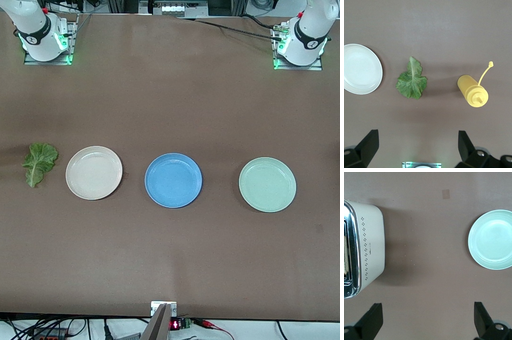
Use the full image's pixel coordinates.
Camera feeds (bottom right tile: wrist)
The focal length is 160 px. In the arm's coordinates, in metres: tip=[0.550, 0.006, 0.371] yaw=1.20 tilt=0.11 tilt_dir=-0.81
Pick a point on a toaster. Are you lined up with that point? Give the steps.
Toaster: pixel (366, 246)
Going straight down, the gripper lands at: (441, 244)
Gap right in the picture ≈ -0.190 m
Gap up in the picture ≈ 0.024 m
Picture right, in the arm's axes = (cos(yaw), sin(yaw)) = (cos(1.20), sin(1.20)) = (0.362, 0.932)
Picture up, in the arm's axes = (-sin(yaw), cos(yaw)) = (-0.932, 0.362)
Move = gap right * picture right + gap up * picture up = -0.190 * (0.362, 0.932) + 0.024 * (-0.932, 0.362) = (-0.091, -0.168) m
Goal = tip + move = (0.550, 0.006) + (-0.091, -0.168) = (0.459, -0.162) m
Length of the move = sqrt((-0.091)^2 + (-0.168)^2) = 0.191 m
Lined up (within 0.02 m)? 0.191 >= 0.02, so no
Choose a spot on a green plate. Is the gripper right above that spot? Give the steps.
Green plate: pixel (498, 239)
Going straight down, the gripper lands at: (441, 244)
Gap right in the picture ≈ 0.194 m
Gap up in the picture ≈ 0.014 m
Picture right, in the arm's axes = (cos(yaw), sin(yaw)) = (cos(1.20), sin(1.20)) = (0.362, 0.932)
Picture up, in the arm's axes = (-sin(yaw), cos(yaw)) = (-0.932, 0.362)
Move = gap right * picture right + gap up * picture up = 0.194 * (0.362, 0.932) + 0.014 * (-0.932, 0.362) = (0.057, 0.186) m
Goal = tip + move = (0.550, 0.006) + (0.057, 0.186) = (0.607, 0.192) m
Length of the move = sqrt(0.057^2 + 0.186^2) = 0.195 m
Lined up (within 0.02 m)? 0.195 >= 0.02, so no
